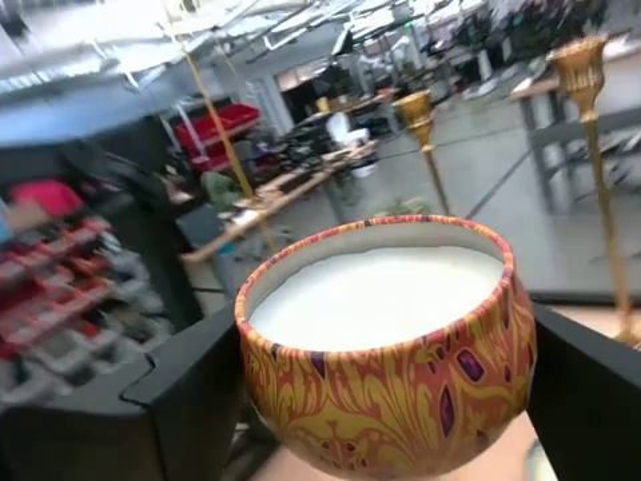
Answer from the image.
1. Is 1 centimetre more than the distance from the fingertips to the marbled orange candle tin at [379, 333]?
No
